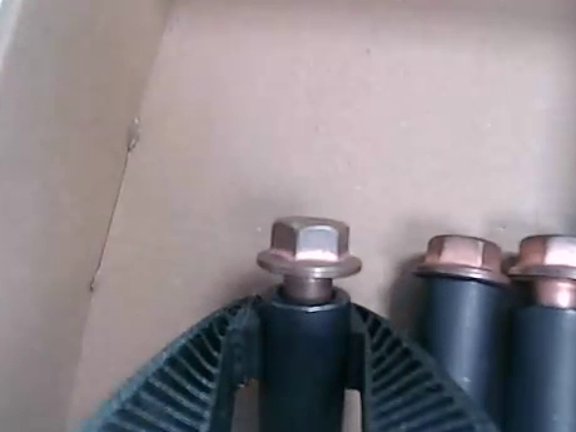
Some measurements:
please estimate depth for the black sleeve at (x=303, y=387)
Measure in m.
0.115 m
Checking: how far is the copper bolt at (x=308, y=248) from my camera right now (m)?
0.114 m
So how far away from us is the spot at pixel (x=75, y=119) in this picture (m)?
0.141 m
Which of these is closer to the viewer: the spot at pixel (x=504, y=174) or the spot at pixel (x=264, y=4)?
The spot at pixel (x=504, y=174)
